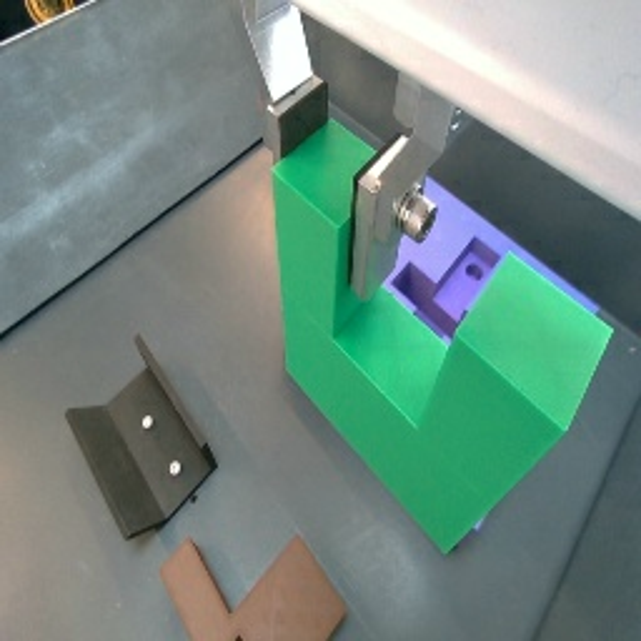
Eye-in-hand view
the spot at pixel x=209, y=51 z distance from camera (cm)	56.1
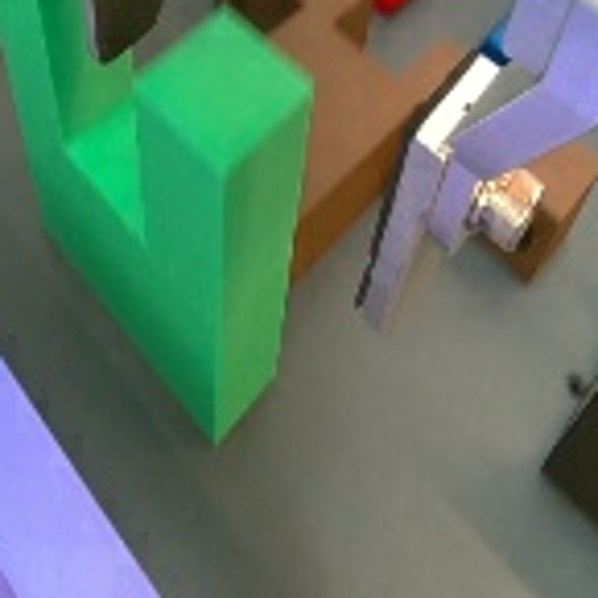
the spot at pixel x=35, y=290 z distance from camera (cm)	23.3
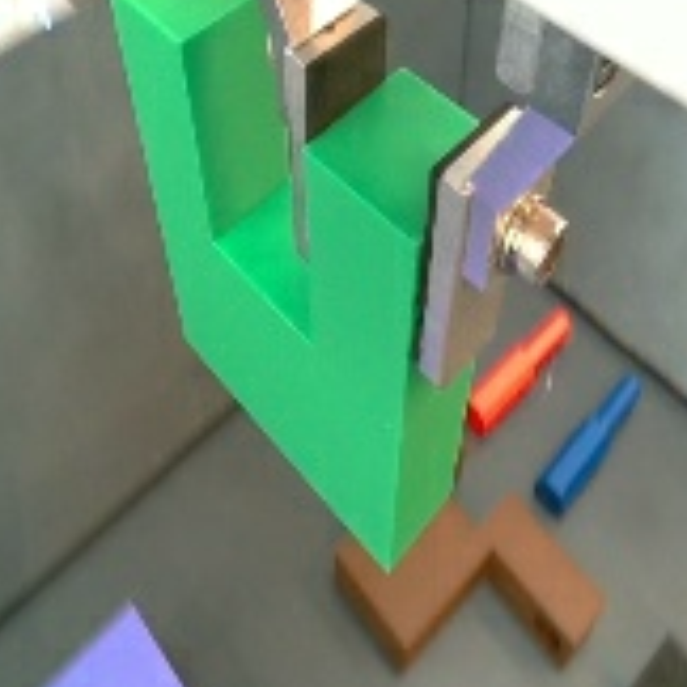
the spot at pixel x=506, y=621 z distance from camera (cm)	38.7
